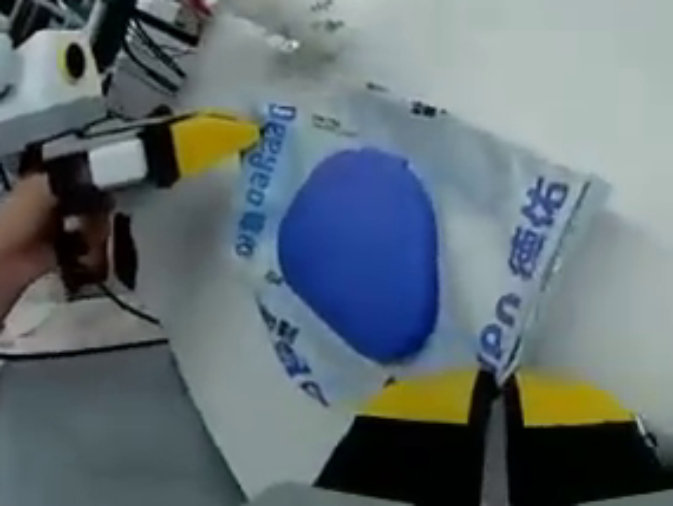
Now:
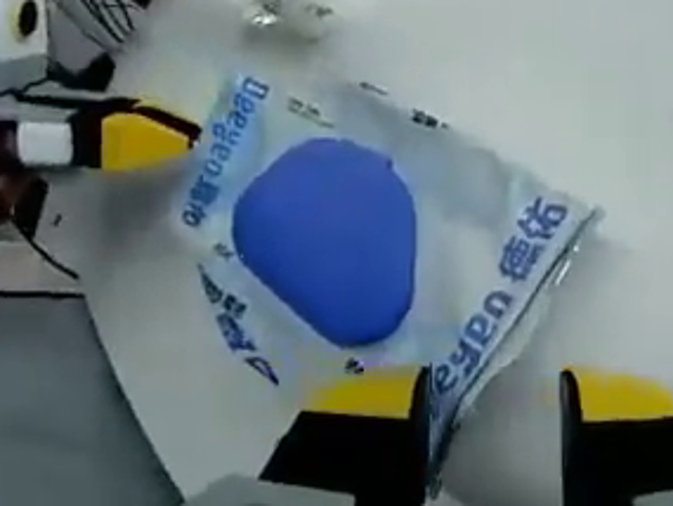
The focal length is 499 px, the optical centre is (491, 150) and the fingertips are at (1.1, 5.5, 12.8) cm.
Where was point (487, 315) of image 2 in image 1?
[500, 323]
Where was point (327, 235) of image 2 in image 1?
[350, 252]
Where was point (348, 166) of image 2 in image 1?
[369, 173]
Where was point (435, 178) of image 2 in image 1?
[444, 172]
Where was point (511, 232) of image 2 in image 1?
[516, 222]
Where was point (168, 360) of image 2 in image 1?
[240, 391]
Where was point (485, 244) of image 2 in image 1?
[493, 240]
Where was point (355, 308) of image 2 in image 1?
[385, 322]
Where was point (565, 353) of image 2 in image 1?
[578, 356]
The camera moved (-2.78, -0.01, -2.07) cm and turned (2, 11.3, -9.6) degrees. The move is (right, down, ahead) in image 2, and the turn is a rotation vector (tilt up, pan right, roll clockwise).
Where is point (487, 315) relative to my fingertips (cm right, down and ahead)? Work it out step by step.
Match in image 1: (500, 323)
Lens distortion: small
With the camera's turn undone = (500, 323) rotated by (-2, -11.3, 9.6) degrees = (369, 337)
Parallax in x = 369 - 487 = -118 px
Pixels from centre = 369 - 491 = -122 px
Depth = (focal length · move right - pixels from centre · move ahead) / parallax = (499 · (-2.78) - (-122) · (-2.07)) / (-118) = (-1387.22 - 252.54) / (-118) = -1639.76 / (-118) = 13.9 cm
Right of the camera ≈ -0.1 cm
Down from the camera ≈ 4.8 cm
Offset = (right, down, depth) - fingertips = (-0.1, 4.8, 13.9) - (1.1, 5.5, 12.8) = (-1.2, -0.7, 1.1) cm
If I closed now, would that point be between the fingertips? maybe
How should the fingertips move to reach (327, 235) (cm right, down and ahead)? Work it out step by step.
Match in image 1: (350, 252)
Lens distortion: small
With the camera's turn undone = (350, 252) rotated by (-2, -11.3, 9.6) degrees = (216, 244)
Parallax in x = 216 - 327 = -111 px
Pixels from centre = 216 - 491 = -275 px
Depth = (focal length · move right - pixels from centre · move ahead) / parallax = (499 · (-2.78) - (-275) · (-2.07)) / (-111) = (-1387.22 - 569.25) / (-111) = -1956.47 / (-111) = 17.6 cm
Right of the camera ≈ -6.1 cm
Down from the camera ≈ 3.2 cm
Offset = (right, down, depth) - fingertips = (-6.1, 3.2, 17.6) - (1.1, 5.5, 12.8) = (-7.2, -2.3, 4.8) cm
If I closed now, would that point be between the fingertips? no
